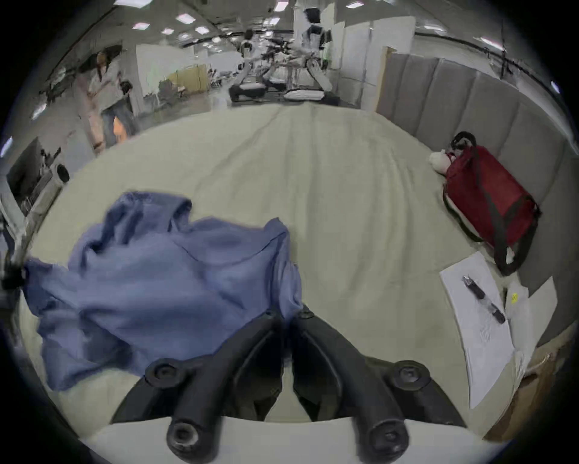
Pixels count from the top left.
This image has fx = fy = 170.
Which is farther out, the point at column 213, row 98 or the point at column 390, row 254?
The farther one is the point at column 213, row 98.
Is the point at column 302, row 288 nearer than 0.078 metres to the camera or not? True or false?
False.
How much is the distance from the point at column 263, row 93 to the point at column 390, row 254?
Around 3.667 metres, point to point.
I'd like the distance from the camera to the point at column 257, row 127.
Maybe 0.416 metres.
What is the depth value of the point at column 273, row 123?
Maybe 0.433 metres.
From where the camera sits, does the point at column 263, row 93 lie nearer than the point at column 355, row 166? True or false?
False.
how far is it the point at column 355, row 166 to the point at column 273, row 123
Straight line: 0.299 metres.
